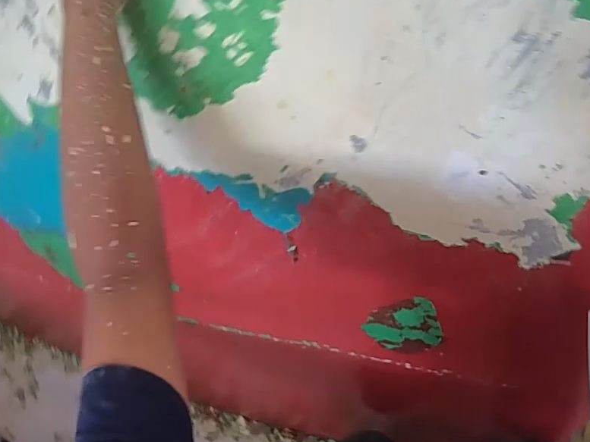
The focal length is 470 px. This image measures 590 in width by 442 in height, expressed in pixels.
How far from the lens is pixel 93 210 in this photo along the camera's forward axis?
31.3 cm

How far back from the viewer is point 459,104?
0.306 meters

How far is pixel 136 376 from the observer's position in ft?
0.898

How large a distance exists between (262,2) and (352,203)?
0.198m

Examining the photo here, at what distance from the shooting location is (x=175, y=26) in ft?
1.113

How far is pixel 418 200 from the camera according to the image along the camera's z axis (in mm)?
389

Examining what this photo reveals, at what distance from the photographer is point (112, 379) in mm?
268

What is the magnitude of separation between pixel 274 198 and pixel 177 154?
0.111 metres

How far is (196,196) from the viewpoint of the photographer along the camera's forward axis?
502mm

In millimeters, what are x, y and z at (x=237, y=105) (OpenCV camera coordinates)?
(-49, -97, 383)

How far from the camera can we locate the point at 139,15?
0.342 m

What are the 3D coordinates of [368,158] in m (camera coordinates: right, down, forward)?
(0.059, -0.051, 0.373)

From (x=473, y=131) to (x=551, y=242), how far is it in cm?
13.1

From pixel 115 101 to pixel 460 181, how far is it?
0.269 m

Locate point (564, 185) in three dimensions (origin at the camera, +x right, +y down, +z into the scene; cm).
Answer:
(20.2, -3.1, 31.0)

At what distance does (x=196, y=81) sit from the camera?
0.376 meters
